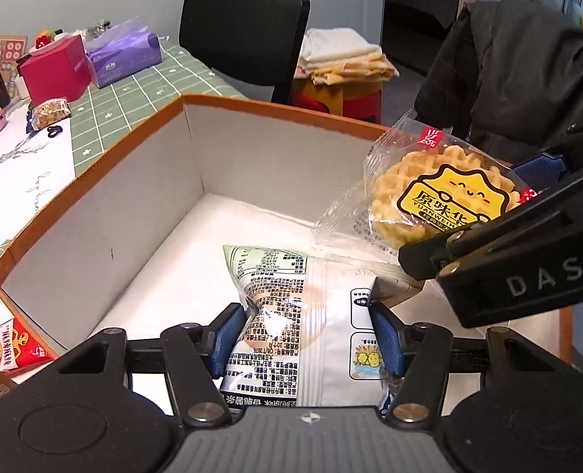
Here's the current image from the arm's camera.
- the surface at <349, 465> or the surface at <414, 85> in front: The surface at <349, 465>
- the surface at <207, 161> depth from viewpoint: 31.6 centimetres
- deeper object, the surface at <169, 206> vs the surface at <15, 219>: The surface at <15, 219>
